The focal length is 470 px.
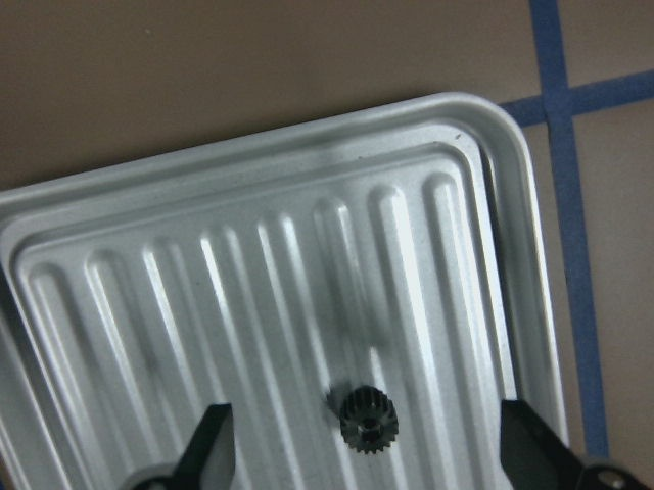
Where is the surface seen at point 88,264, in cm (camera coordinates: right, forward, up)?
(-8.6, 16.5, -0.8)

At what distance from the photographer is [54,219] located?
0.527ft

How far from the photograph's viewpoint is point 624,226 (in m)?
0.183

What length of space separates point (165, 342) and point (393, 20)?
14.0 cm

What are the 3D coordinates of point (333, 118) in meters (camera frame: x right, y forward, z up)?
(0.000, 0.159, 0.041)

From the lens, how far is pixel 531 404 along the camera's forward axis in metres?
0.192

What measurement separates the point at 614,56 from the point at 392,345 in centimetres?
13.3

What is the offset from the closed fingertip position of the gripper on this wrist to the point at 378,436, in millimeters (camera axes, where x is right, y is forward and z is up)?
(6, 16, -12)

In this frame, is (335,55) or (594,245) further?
(594,245)

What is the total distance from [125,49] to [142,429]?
0.448 feet

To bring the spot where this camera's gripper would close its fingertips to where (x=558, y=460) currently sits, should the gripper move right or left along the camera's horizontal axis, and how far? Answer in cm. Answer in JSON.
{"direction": "right", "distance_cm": 4.3}

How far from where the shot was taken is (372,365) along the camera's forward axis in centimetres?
18.2

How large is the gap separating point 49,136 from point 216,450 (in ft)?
0.378

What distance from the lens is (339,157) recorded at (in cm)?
16.6

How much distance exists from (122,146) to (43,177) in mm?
28

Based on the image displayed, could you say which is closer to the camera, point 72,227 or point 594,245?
point 72,227

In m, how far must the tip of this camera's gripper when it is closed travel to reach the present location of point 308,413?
0.032

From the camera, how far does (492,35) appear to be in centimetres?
16.4

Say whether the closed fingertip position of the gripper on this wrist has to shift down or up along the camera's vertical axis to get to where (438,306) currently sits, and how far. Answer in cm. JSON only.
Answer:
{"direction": "up", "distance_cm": 3.5}

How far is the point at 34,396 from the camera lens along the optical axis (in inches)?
6.76

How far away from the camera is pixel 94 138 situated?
15.9 centimetres

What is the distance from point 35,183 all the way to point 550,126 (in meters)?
0.182

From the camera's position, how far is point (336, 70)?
16.2 cm

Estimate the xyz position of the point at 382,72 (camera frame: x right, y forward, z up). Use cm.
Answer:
(1.7, 16.4, 5.9)
